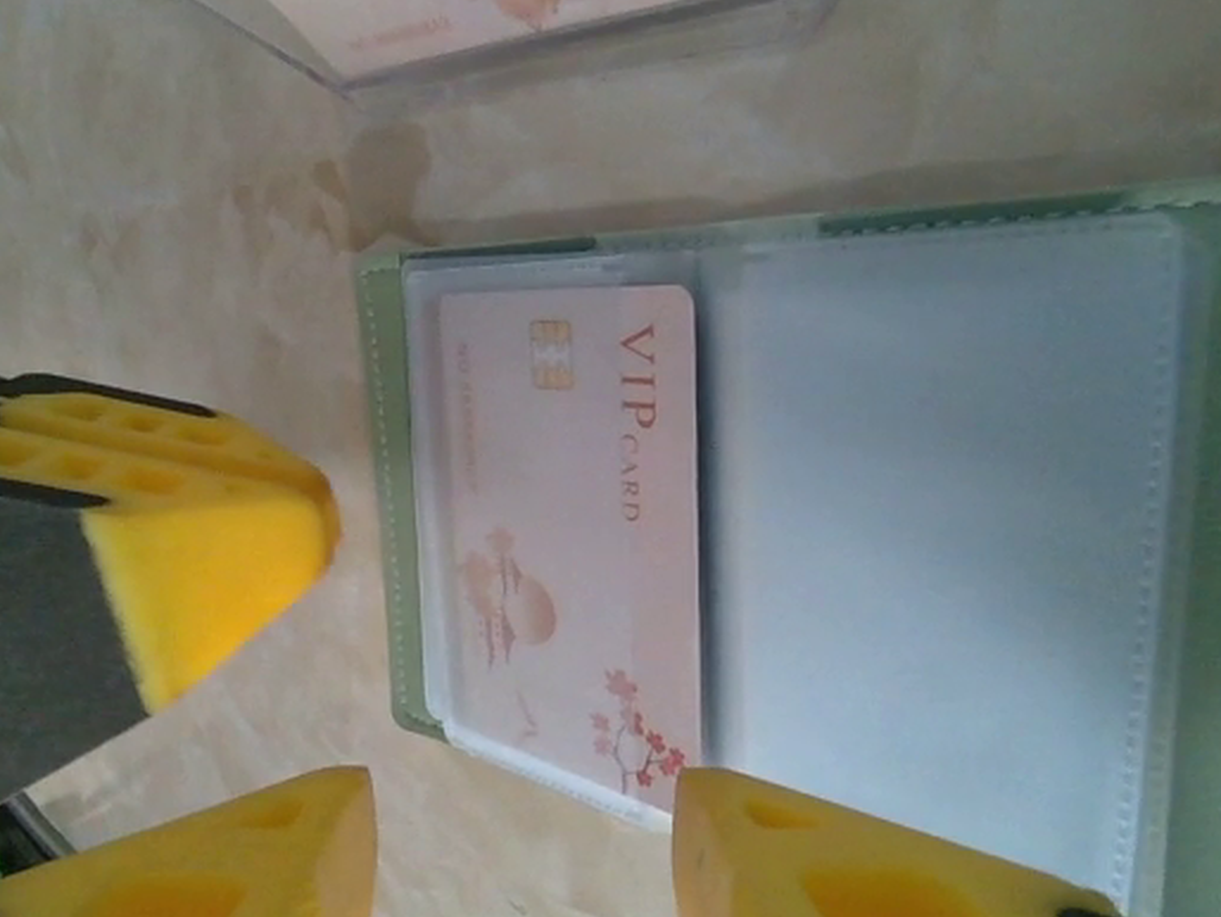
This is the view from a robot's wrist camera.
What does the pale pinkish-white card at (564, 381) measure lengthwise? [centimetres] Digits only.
8.7
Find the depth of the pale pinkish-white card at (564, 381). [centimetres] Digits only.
15.6
